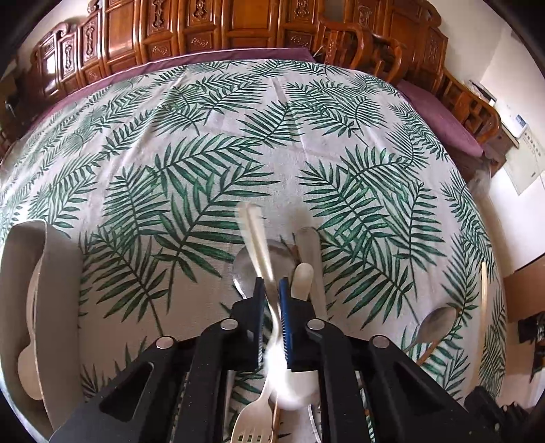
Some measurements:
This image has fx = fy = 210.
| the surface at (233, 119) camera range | 23.1 cm |
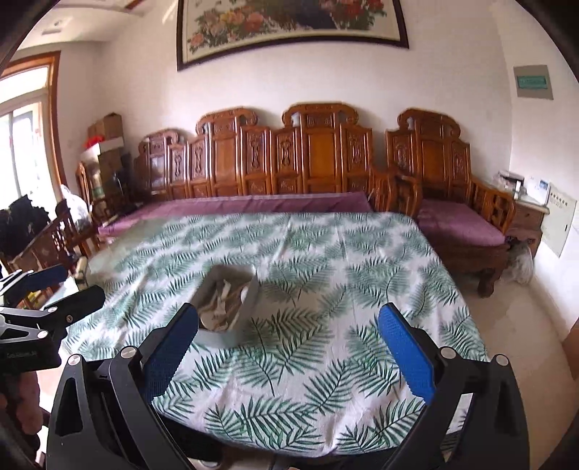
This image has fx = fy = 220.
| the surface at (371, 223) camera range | 80.0 cm |
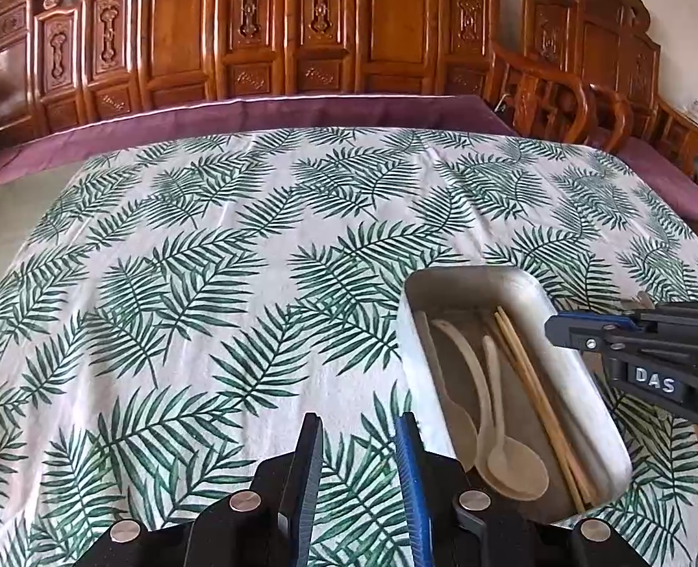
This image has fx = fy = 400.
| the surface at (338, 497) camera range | 23.2 cm |
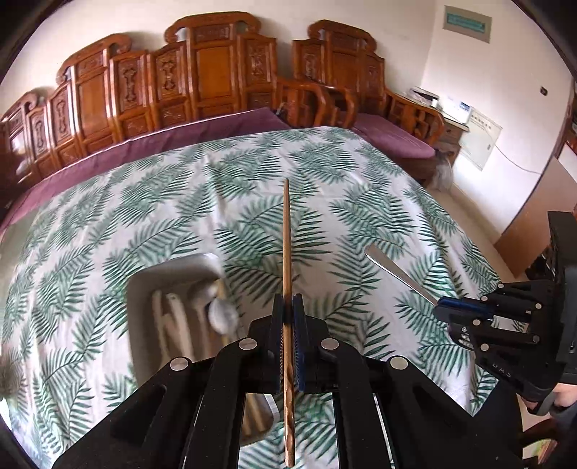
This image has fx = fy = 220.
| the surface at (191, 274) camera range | 26.0 cm |
